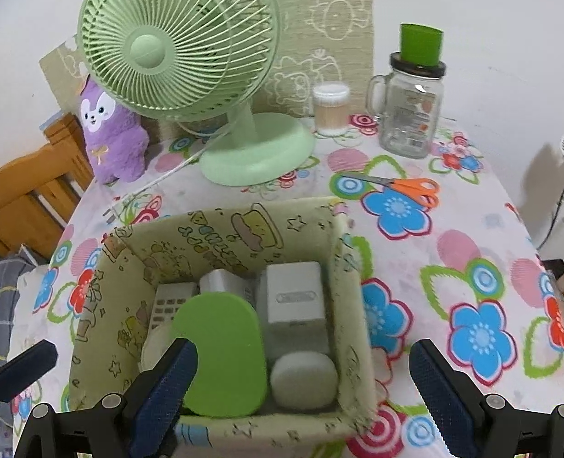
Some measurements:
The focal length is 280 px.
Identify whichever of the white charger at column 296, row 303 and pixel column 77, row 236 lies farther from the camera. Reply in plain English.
pixel column 77, row 236
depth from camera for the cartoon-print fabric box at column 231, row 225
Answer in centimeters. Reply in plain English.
Somewhere near 21.0 cm.
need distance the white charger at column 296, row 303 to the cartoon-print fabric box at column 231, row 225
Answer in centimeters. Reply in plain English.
About 7.5 cm.
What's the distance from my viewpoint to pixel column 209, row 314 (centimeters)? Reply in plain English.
19.1 cm.
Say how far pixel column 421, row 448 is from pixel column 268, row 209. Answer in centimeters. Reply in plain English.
22.4 cm
